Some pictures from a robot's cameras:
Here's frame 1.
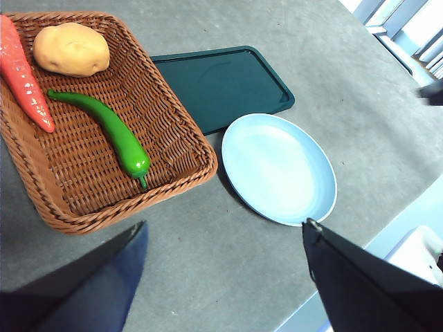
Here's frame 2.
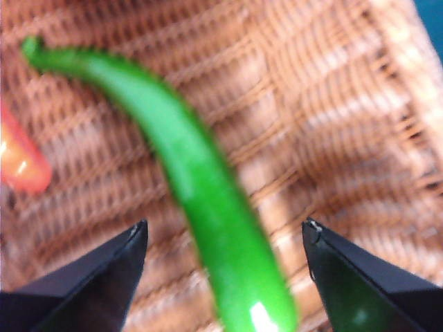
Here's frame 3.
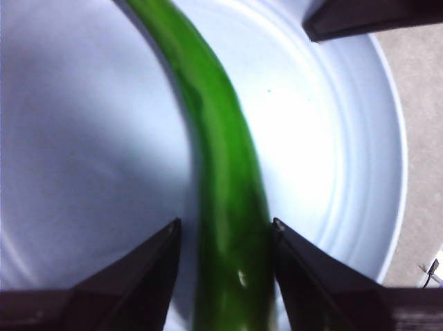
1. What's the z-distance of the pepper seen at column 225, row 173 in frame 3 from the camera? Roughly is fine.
0.14 m.
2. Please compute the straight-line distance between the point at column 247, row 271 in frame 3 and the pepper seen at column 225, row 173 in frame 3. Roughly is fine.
0.04 m.
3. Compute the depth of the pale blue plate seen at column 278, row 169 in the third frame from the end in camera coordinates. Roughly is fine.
0.50 m.
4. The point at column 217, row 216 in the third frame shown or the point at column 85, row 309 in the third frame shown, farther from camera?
The point at column 217, row 216 in the third frame shown.
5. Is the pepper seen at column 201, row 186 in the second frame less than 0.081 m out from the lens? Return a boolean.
False
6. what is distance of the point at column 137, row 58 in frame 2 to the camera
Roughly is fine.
0.15 m.
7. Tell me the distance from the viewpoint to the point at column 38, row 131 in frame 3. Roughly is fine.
0.14 m.
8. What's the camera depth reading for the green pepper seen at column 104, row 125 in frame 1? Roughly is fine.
0.39 m.
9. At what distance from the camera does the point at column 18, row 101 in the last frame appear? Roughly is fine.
0.14 m.
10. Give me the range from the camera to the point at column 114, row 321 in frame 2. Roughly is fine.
0.10 m.
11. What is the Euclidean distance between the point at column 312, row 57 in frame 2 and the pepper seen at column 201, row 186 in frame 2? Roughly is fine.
0.07 m.
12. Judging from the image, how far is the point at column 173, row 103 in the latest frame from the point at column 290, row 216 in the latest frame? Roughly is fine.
0.10 m.
